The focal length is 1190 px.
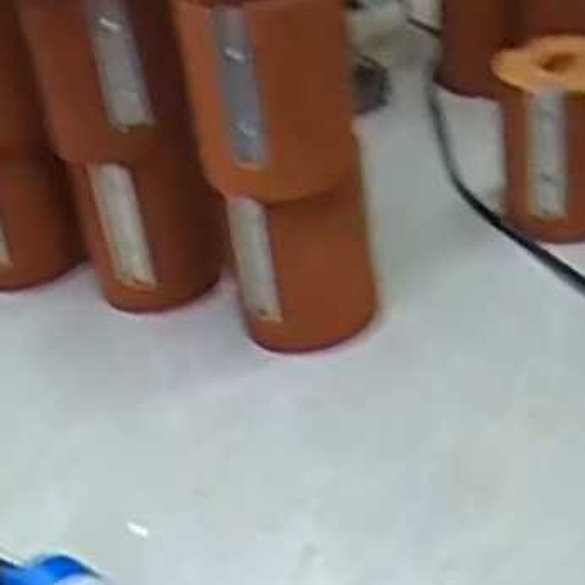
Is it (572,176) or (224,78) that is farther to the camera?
(572,176)

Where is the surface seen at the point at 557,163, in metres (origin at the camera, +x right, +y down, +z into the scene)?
(0.149, -0.073, 0.667)

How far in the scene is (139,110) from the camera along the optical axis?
624 mm

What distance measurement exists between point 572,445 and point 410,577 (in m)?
0.103

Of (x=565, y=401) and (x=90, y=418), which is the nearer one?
(x=565, y=401)

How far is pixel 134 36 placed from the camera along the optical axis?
600mm

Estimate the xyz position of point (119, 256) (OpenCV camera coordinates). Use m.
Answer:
(-0.098, -0.021, 0.677)

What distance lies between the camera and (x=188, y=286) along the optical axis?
0.684 meters

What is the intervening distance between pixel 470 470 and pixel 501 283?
143 millimetres

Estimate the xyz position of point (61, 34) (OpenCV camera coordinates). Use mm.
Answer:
(-118, -132, 607)

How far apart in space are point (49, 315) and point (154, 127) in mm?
142

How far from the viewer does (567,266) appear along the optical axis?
0.665m

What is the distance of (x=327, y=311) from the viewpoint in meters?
0.620

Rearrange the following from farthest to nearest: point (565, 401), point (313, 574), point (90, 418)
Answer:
1. point (90, 418)
2. point (565, 401)
3. point (313, 574)

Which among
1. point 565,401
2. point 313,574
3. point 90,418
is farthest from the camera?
point 90,418

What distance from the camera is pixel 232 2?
1.756ft

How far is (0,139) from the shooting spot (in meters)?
0.667

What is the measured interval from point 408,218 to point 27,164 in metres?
0.226

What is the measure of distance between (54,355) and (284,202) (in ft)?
0.578

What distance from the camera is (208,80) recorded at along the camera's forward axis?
56.3 centimetres

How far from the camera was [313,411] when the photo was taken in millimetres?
597

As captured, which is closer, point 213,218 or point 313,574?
point 313,574

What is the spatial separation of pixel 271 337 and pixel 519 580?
0.684ft
